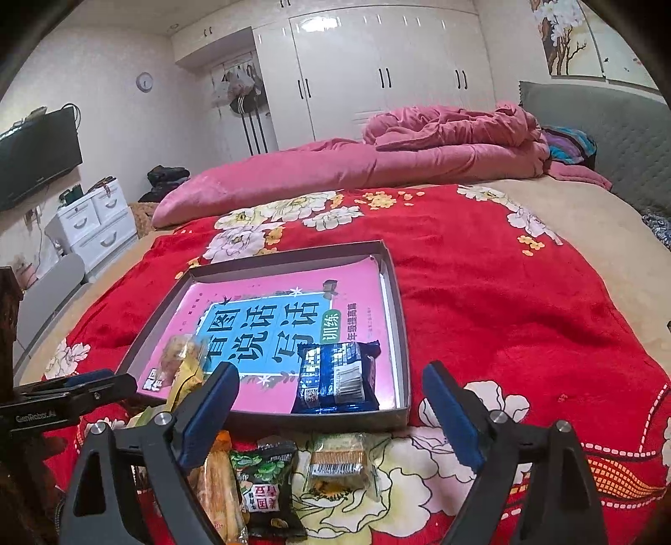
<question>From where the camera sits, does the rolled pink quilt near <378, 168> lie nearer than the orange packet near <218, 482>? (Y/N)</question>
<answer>N.</answer>
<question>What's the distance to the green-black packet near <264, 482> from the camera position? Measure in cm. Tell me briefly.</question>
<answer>12.6 cm.</answer>
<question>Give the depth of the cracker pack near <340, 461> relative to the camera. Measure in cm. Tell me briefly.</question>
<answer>Approximately 13.4 cm.</answer>
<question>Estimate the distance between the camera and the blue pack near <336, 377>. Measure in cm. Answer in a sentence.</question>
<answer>The camera is 18.0 cm from the blue pack near <336, 377>.</answer>
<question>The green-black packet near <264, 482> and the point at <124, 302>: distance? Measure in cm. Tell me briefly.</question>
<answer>Approximately 44.3 cm.</answer>
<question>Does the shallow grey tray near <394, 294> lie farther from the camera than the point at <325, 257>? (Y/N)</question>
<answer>N.</answer>
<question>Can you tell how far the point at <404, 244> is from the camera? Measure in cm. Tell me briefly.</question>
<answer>About 33.8 cm.</answer>
